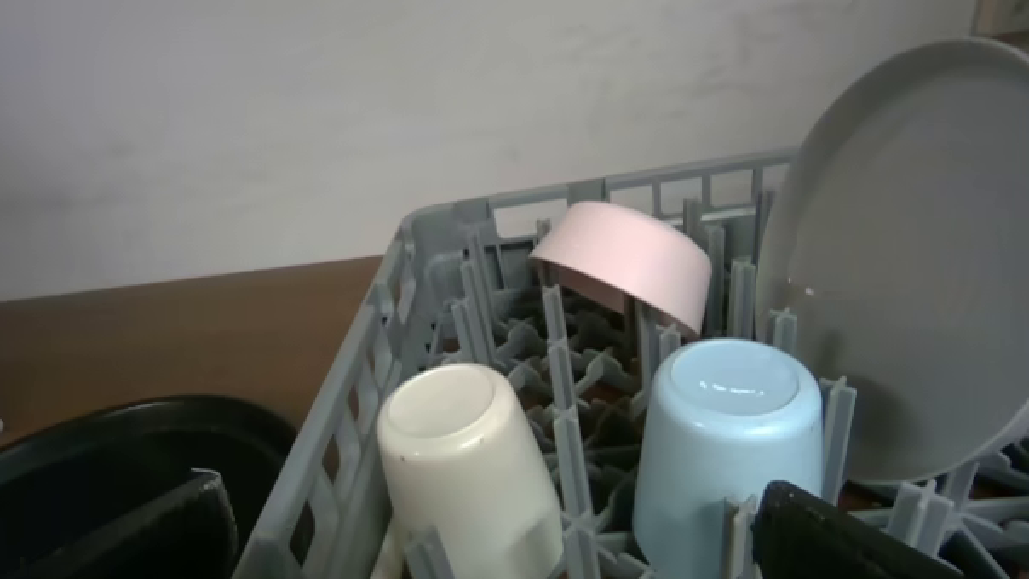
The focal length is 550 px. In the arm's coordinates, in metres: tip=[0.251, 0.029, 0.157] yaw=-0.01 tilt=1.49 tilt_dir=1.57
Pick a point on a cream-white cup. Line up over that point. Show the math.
Cream-white cup: at (460, 457)
Where the gripper would land: below the picture
Error right in the picture ≈ -0.024 m
Error up in the picture ≈ 0.082 m
Picture right, in the arm's axes = (cos(yaw), sin(yaw)) = (cos(-0.01), sin(-0.01)) = (1.000, -0.010)
Picture up, in the arm's axes = (-sin(yaw), cos(yaw)) = (0.010, 1.000)
Move = error right × picture right + error up × picture up = -0.024 × (1.000, -0.010) + 0.082 × (0.010, 1.000) = (-0.023, 0.082) m
Target = tip + move = (0.251, 0.029) + (-0.023, 0.082) = (0.228, 0.111) m
Length of the move = √((-0.023)² + 0.082²) = 0.085 m
Lined up before moving (within 0.02 m)? 0.085 ≥ 0.02, so no
